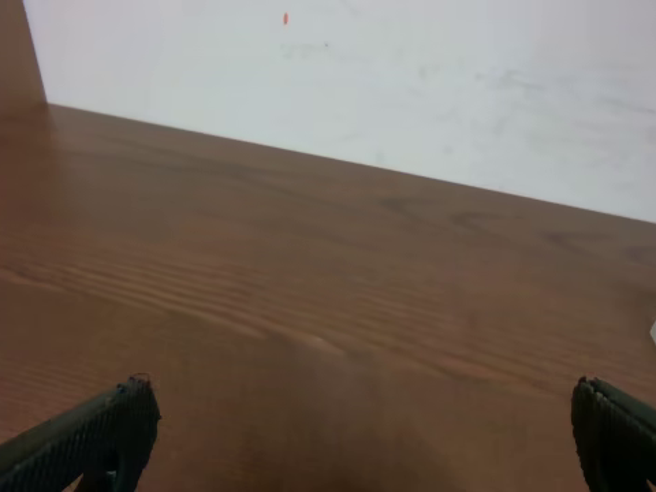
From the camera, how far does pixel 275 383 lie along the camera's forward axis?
11.64 inches

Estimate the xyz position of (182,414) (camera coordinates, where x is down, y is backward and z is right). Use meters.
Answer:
(0.101, -0.271, -0.087)

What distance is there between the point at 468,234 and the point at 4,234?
1.454 feet

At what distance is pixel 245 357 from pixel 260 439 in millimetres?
65

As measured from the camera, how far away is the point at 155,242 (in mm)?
415

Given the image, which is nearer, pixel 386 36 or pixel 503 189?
pixel 386 36

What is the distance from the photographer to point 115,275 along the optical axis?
1.217 ft

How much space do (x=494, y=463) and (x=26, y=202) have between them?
0.466m

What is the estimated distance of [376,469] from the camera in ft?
0.824

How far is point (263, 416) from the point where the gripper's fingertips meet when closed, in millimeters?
198

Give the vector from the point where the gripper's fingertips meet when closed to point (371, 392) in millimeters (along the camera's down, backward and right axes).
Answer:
(65, -201, 23)

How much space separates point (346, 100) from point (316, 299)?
1.001 feet

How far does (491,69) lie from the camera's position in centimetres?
50.6

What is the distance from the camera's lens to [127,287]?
0.361m

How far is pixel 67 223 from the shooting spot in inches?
16.74

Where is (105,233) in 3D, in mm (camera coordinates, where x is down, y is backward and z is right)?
(-12, -419, -202)

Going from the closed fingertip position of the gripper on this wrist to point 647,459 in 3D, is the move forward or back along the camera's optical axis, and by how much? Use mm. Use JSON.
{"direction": "back", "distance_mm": 29}

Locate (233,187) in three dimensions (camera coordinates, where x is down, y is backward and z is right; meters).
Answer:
(-0.067, -0.519, -0.108)

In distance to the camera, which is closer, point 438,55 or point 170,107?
point 438,55

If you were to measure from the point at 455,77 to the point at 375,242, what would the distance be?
9.22 inches

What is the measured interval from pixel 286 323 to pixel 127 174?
0.981 ft

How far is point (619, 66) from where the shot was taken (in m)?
0.472

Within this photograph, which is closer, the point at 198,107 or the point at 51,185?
the point at 51,185

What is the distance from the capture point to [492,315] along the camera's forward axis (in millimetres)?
374

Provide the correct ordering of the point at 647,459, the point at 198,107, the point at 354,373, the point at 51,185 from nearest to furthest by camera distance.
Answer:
1. the point at 647,459
2. the point at 354,373
3. the point at 51,185
4. the point at 198,107

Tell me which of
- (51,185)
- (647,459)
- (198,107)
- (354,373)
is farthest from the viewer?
(198,107)

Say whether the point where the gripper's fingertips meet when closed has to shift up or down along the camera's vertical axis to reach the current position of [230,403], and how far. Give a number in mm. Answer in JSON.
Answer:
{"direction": "down", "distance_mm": 64}
